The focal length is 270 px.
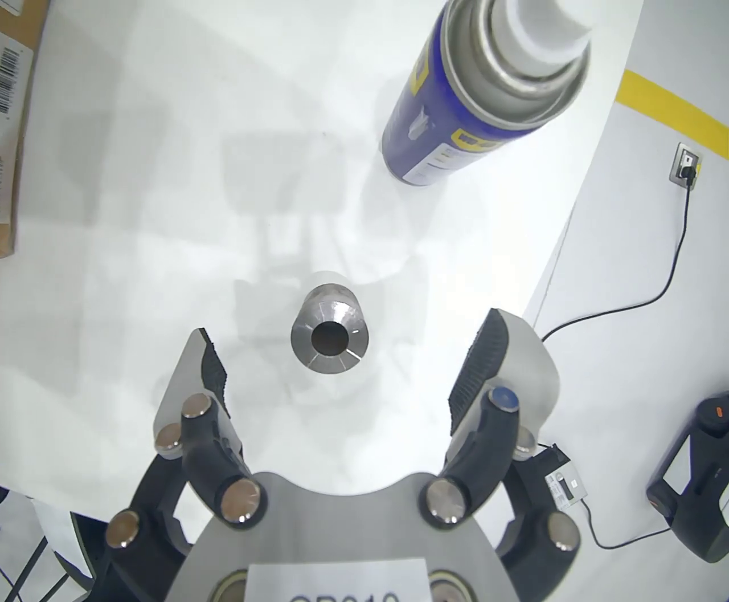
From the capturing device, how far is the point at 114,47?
138 millimetres

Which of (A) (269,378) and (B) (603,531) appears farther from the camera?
(B) (603,531)

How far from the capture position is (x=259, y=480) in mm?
61

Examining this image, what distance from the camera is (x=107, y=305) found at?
17.6cm

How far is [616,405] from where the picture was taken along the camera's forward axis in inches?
32.84

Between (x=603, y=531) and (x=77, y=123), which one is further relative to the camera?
(x=603, y=531)

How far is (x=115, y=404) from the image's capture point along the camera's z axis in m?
0.194

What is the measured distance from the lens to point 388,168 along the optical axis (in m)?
0.162

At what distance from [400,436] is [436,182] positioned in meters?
0.189

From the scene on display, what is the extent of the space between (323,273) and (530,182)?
0.150 m

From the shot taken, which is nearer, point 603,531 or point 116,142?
point 116,142

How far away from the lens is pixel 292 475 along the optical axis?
0.221 metres

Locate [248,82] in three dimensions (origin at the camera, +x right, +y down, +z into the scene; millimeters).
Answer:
(-64, -122, 151)

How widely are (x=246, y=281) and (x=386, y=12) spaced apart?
180 mm

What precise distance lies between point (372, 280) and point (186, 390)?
0.124 meters

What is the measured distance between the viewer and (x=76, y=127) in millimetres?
147

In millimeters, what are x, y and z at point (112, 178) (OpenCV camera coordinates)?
(-149, -71, 157)

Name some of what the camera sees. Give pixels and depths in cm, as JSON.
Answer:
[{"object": "blue spray can", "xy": [455, 113], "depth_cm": 8.3}, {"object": "hollow metal cylinder", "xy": [330, 335], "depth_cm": 13.4}]
